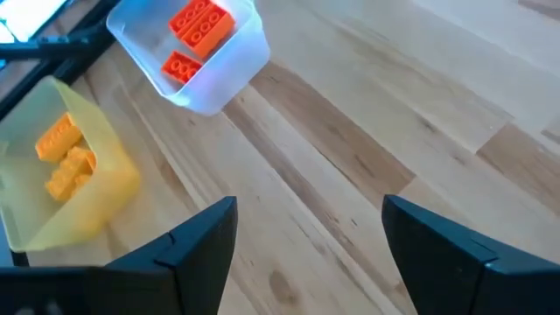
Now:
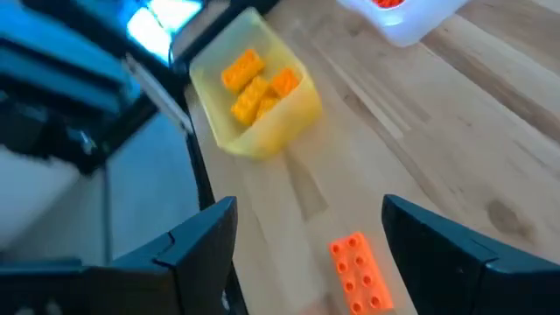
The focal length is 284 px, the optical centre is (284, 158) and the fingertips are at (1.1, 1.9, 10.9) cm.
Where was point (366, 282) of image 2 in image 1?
out of view
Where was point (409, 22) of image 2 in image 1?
[199, 100]
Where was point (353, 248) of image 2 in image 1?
out of view
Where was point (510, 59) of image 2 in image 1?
[287, 133]
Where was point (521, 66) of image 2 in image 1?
[293, 141]
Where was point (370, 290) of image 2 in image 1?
out of view
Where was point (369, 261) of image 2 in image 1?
out of view
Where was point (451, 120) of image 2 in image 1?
[245, 193]
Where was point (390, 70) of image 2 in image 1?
[199, 139]
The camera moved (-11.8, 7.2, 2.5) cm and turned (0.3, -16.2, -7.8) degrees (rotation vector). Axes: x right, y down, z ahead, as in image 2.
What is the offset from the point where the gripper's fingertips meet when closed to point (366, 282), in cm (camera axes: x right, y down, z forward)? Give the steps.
Match in image 1: out of view, so can't triangulate
Estimated depth: about 22.9 cm
Right of the camera = (x - centre x) * depth / focal length = (366 - 284) * 22.9 / 284 = 6.6 cm
Down from the camera = (y - centre y) * depth / focal length = (282 - 158) * 22.9 / 284 = 10.0 cm
Offset = (right, down, depth) - fingertips = (6.6, 10.0, 22.9) - (1.1, 1.9, 10.9) = (5.5, 8.1, 12.0) cm
Between the fingers? no
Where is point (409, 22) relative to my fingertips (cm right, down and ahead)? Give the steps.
Match in image 1: (199, 100)
Lens distortion: small
Corrected for the turn = (199, 100) rotated by (-0.3, 16.2, 7.8) degrees = (290, 99)
Parallax in x = 290 - 409 = -119 px
Pixels from centre = 290 - 284 = 6 px
Depth = (focal length * move right - pixels from centre * move ahead) / parallax = (284 * (-11.8) - 6 * 2.5) / (-119) = (-3351.2 - 15) / (-119) = -3366.2 / (-119) = 28.3 cm
Right of the camera: about 12.5 cm
Down from the camera: about -13.7 cm
Offset = (right, down, depth) - fingertips = (12.5, -13.7, 28.3) - (1.1, 1.9, 10.9) = (11.4, -15.6, 17.4) cm
Between the fingers? no
